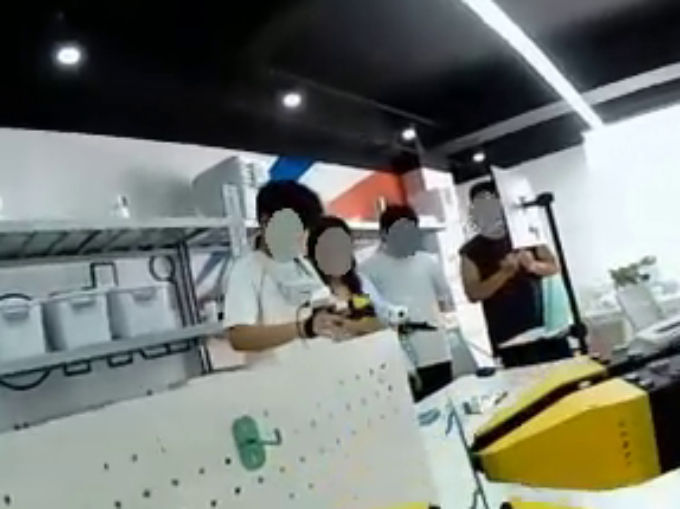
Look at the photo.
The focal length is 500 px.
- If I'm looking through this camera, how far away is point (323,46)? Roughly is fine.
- Roughly 3.3 m
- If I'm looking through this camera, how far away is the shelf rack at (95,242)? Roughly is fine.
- Roughly 2.5 m
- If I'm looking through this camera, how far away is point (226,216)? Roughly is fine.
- Roughly 3.0 m
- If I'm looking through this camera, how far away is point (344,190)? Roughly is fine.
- Roughly 4.7 m
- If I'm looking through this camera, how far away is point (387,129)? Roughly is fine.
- Roughly 4.8 m
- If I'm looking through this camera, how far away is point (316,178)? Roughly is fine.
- Roughly 4.4 m
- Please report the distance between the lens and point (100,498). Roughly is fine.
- Roughly 0.3 m
